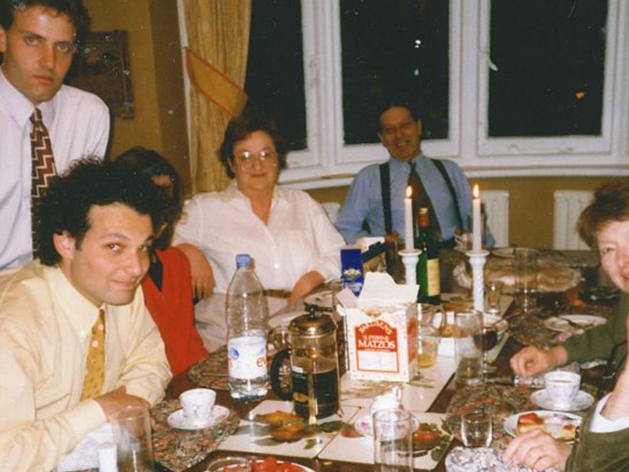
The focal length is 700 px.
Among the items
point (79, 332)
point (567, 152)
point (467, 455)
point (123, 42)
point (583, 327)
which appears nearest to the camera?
point (467, 455)

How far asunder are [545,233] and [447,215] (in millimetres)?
1102

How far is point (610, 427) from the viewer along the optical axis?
1275mm

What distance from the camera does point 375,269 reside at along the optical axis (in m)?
2.52

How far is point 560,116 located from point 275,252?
114 inches

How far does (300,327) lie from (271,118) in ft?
5.93

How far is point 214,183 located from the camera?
4.37 metres

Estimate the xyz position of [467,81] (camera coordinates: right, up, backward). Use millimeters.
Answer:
(1140, 1148, -5250)

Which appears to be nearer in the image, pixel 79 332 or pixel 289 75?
pixel 79 332

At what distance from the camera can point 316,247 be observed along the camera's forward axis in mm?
3461

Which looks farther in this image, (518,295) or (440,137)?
(440,137)

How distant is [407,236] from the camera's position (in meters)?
2.33

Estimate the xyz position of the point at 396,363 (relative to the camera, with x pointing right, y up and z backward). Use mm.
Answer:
(220, -340, -1855)

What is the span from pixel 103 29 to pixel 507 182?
2.93m

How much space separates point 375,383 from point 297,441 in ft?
1.26

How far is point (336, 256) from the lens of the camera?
3408 millimetres

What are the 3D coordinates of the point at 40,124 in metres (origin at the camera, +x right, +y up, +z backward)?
(-1.02, 0.41, -2.73)

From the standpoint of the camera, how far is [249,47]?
16.1ft

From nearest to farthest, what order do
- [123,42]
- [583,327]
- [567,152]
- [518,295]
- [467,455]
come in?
1. [467,455]
2. [583,327]
3. [518,295]
4. [123,42]
5. [567,152]

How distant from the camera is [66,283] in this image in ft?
5.92

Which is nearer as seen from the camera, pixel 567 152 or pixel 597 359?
pixel 597 359

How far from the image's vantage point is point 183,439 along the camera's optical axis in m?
1.57

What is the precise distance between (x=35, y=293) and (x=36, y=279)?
0.17 ft
